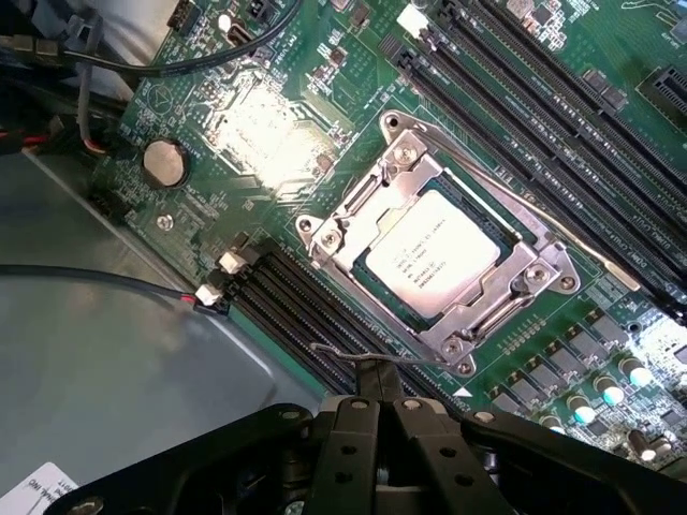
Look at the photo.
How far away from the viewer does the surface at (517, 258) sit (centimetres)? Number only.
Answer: 16.3
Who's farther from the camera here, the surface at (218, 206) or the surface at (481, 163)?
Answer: surface at (218, 206)
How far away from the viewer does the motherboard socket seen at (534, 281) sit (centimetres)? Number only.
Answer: 16.4
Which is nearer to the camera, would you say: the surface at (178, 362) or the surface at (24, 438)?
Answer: surface at (24, 438)
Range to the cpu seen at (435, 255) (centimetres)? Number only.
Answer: 16.8
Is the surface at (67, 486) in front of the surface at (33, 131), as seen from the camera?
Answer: yep
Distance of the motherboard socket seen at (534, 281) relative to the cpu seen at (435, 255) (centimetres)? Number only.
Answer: 3.9
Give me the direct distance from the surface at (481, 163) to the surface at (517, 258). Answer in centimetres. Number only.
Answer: 3.9
